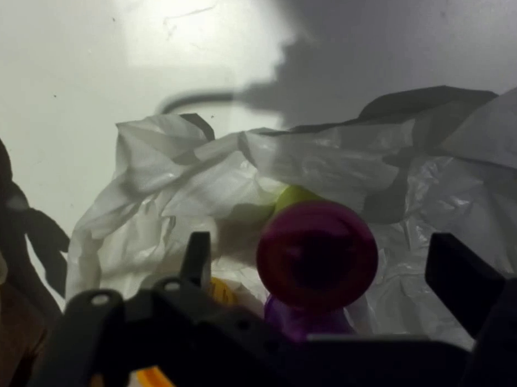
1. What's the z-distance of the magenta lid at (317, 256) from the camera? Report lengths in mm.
About 168 mm.
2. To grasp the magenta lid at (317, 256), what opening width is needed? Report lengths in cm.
Roughly 5.0 cm.
